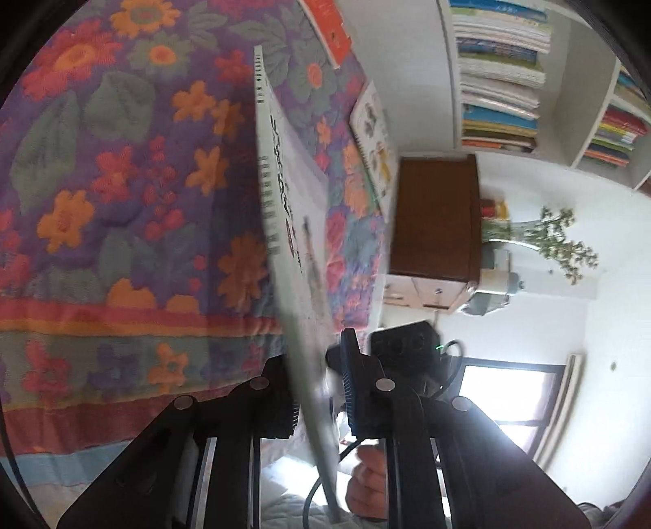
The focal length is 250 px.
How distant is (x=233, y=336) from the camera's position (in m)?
0.149

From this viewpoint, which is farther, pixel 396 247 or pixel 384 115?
pixel 396 247

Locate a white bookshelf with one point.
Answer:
(564,85)

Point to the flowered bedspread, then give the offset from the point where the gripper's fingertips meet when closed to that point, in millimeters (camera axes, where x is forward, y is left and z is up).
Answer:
(121,162), offset (-58, 84, 81)

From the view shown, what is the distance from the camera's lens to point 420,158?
2.190 feet

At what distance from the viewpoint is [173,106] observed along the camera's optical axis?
88mm

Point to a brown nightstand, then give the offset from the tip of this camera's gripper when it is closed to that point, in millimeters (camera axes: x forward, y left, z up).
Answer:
(435,215), offset (487, -303, 185)

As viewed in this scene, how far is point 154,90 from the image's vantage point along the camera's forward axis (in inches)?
2.91

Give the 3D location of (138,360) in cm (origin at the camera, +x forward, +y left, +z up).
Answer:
(8.9, 8.6, -4.2)

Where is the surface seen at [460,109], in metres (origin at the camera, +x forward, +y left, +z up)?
(0.447, -0.333, 0.392)

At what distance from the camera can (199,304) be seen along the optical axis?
0.123 meters

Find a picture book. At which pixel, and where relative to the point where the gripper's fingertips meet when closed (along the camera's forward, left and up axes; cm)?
(374, 138), offset (24.5, -8.8, 26.0)

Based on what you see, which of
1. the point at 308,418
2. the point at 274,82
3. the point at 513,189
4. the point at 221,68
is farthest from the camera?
the point at 513,189

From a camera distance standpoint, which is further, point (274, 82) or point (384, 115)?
point (384, 115)

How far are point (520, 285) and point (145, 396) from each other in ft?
2.613

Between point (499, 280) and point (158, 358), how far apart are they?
2.413ft

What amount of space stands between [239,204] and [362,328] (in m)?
0.332

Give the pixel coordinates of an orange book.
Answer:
(329, 29)

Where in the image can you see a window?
(512, 394)

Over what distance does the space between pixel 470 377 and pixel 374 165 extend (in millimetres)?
1977

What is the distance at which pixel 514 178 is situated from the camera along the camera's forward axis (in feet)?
2.018

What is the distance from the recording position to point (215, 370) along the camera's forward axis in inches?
5.33

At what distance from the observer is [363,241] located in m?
0.377
